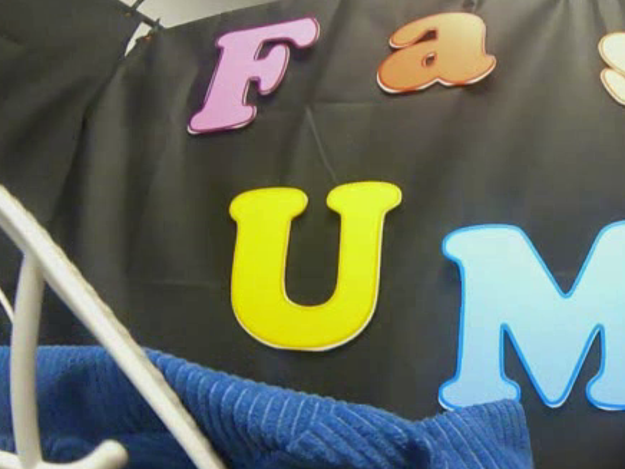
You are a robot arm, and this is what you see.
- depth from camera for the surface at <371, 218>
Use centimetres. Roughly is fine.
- 71 centimetres, roughly.
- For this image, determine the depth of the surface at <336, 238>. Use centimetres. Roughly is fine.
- About 73 centimetres.
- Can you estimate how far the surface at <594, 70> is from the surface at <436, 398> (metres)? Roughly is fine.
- ~0.66 metres
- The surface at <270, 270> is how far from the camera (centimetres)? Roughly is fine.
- Estimated at 76 centimetres.
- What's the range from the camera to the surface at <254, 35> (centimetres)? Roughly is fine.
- 106 centimetres or so.
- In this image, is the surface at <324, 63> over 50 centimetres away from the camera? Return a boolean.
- true
